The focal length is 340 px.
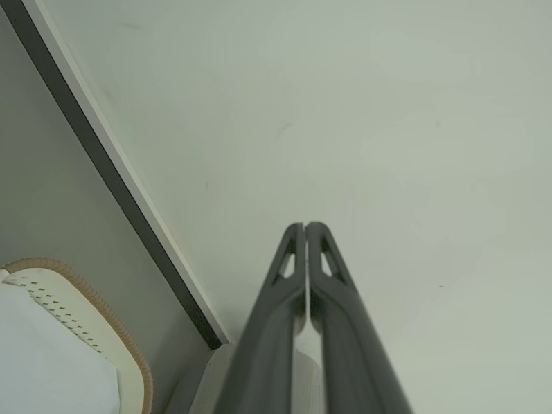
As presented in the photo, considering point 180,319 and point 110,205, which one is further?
point 180,319

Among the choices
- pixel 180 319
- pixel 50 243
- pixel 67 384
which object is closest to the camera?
pixel 67 384

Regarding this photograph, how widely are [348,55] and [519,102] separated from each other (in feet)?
0.88

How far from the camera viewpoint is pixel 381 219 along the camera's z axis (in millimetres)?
625

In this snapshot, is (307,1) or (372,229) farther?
(372,229)

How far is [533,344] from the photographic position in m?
0.73

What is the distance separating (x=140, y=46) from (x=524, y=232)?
28.92 inches

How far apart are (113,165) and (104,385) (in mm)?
375

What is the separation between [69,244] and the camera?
588 mm

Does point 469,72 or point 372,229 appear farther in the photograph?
point 372,229

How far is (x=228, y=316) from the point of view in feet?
2.80

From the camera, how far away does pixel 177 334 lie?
0.82 m

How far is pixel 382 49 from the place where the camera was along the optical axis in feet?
1.55

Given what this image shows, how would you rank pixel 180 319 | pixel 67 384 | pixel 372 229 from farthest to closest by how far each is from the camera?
pixel 180 319 → pixel 372 229 → pixel 67 384

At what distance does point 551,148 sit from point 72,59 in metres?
0.79

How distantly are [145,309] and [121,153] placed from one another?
330 millimetres

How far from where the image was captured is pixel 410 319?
0.75 metres

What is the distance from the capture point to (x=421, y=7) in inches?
17.23

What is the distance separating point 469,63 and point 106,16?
0.55 metres

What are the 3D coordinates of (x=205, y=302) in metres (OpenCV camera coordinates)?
(-0.168, 0.229, 0.821)

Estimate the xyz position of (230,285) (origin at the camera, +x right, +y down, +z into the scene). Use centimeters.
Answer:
(-10.4, 18.2, 79.1)

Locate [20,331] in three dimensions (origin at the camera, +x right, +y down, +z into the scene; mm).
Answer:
(-308, 151, 416)

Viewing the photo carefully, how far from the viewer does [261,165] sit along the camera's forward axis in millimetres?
609
